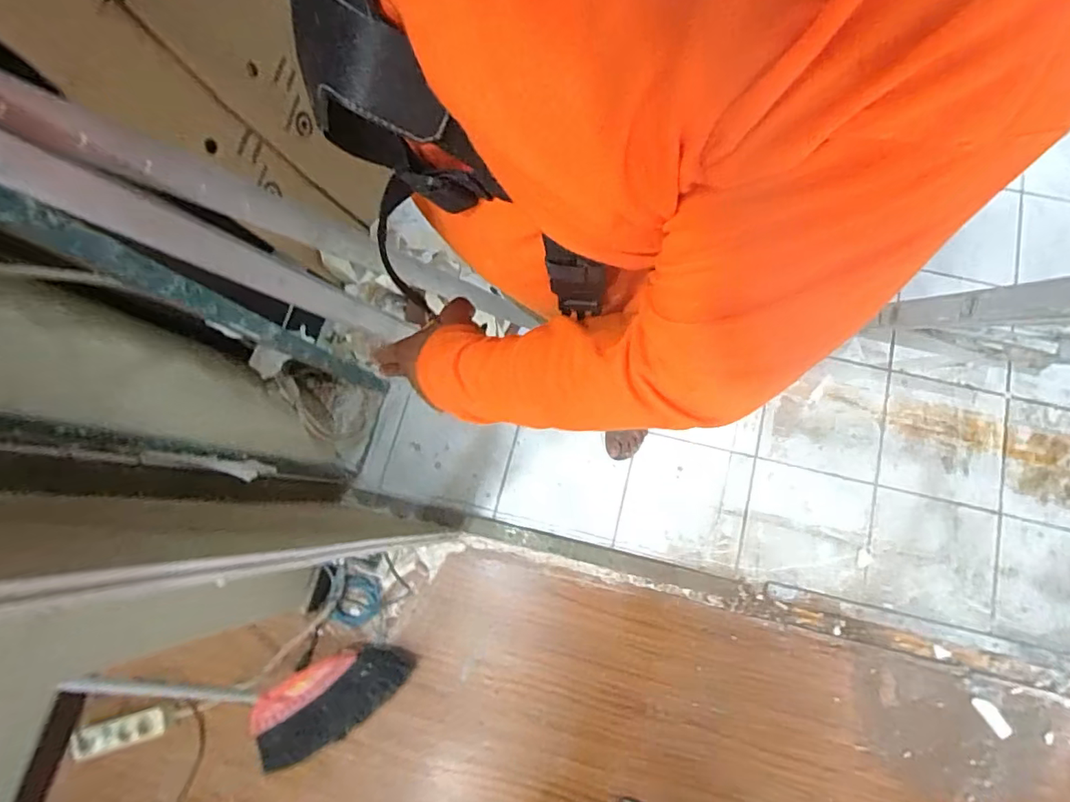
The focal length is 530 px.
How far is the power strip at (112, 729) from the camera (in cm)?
109.0
